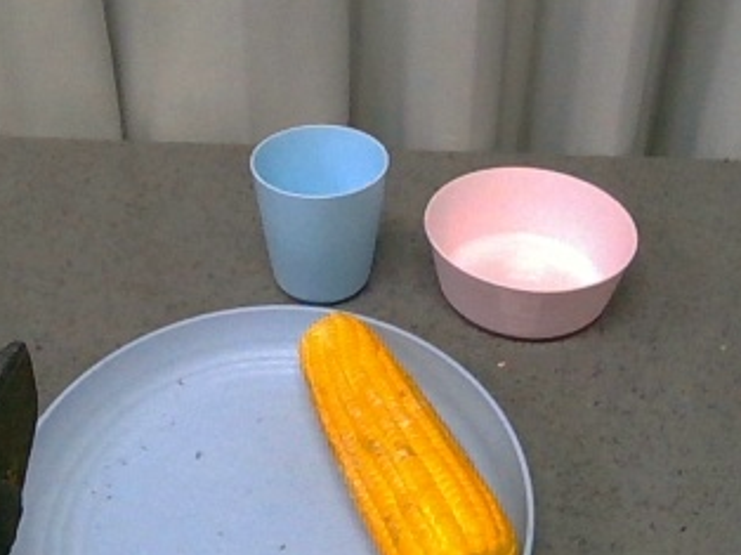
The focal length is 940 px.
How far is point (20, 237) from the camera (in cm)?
60.9
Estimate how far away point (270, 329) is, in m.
0.494
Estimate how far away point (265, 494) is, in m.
0.427
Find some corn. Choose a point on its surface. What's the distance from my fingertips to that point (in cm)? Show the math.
Where the fingertips would meet: pixel (403, 367), depth ~ 10.0 cm
Corn: pixel (435, 520), depth ~ 36.2 cm
Forward = object depth - fingertip depth = 36.2 - 10.0 = 26.2 cm
Right of the fingertips ~ 3.3 cm
Down from the fingertips ~ 11.8 cm
Total distance = sqrt(forward**2 + right**2 + down**2) = sqrt(26.2**2 + 3.3**2 + 11.8**2) = 28.9 cm
